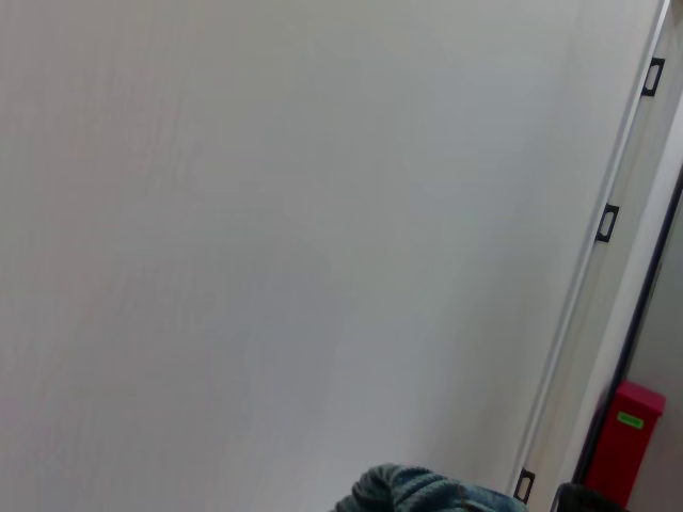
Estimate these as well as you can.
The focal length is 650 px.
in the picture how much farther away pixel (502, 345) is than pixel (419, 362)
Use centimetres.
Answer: By about 29.9 centimetres.
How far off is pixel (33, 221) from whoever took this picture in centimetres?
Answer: Maybe 28.1 centimetres.
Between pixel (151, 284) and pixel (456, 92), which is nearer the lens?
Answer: Pretty sure it's pixel (151, 284).
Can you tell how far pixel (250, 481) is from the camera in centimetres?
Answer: 49.5 centimetres from the camera.
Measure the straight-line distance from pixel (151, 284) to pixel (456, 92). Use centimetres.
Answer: Just about 37.4 centimetres.
